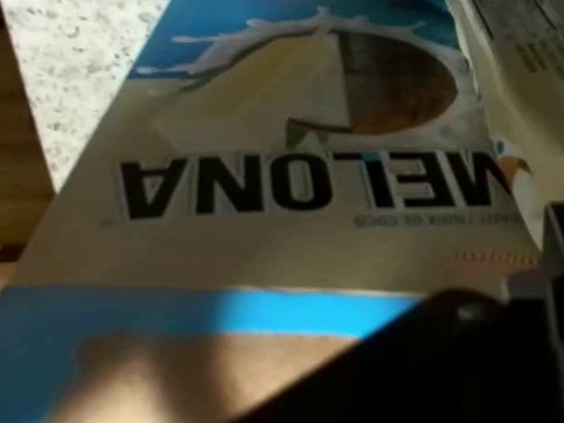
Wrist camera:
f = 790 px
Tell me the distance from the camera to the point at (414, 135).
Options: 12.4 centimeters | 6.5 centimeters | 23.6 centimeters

23.6 centimeters

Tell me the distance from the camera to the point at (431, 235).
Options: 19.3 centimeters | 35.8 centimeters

19.3 centimeters

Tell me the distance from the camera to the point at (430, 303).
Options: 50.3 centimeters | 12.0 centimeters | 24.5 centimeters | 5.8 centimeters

12.0 centimeters

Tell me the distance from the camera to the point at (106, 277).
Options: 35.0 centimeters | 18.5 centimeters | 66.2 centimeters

18.5 centimeters

